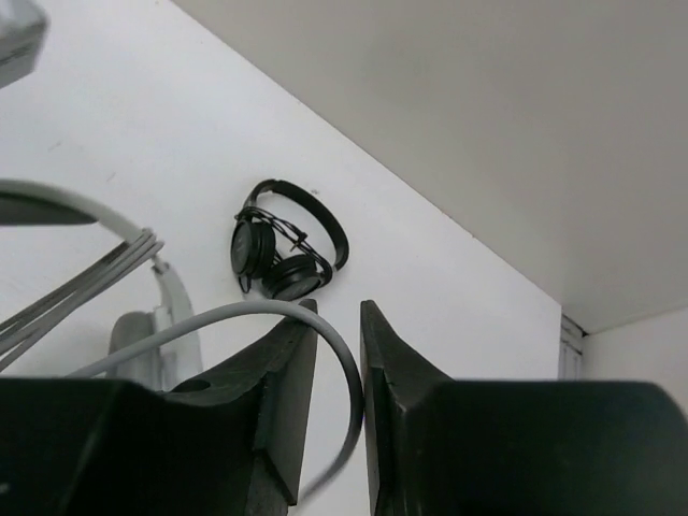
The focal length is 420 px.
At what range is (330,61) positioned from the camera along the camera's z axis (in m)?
0.626

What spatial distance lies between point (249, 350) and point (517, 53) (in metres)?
0.554

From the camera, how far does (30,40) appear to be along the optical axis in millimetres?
147

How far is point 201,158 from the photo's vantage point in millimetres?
556

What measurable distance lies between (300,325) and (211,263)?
1.360 feet

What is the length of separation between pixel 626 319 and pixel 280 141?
0.710 metres

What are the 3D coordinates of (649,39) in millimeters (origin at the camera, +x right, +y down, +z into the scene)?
(326, -237, 459)

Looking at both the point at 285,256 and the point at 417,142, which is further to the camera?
the point at 417,142

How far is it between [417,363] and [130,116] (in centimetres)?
56.6

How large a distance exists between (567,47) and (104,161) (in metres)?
0.560

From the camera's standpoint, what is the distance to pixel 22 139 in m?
0.452

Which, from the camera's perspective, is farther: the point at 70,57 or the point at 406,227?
the point at 406,227

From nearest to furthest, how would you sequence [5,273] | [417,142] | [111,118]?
1. [5,273]
2. [111,118]
3. [417,142]

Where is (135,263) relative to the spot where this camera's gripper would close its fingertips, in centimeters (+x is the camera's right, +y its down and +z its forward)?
(-12.2, -1.4, 9.8)

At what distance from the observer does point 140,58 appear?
0.574 m

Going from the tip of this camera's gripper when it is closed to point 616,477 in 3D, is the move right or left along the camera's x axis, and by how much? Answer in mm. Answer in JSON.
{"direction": "right", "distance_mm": 24}

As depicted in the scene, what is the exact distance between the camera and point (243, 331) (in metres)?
0.485

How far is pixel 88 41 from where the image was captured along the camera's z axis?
0.545m

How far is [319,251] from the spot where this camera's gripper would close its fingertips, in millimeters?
440

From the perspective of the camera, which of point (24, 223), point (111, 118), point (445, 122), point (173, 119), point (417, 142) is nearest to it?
point (24, 223)

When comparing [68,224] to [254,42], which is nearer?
[68,224]

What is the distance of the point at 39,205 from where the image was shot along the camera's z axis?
0.213 meters

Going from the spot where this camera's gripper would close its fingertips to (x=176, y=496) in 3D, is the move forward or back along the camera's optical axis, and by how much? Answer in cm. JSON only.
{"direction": "back", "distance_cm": 10.9}

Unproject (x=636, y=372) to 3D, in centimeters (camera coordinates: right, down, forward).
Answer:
(49.0, 20.3, 72.1)

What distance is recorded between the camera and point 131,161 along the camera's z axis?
504 millimetres

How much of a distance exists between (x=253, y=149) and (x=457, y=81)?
0.989ft

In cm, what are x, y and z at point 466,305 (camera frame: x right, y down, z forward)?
(18.4, 8.3, 69.2)
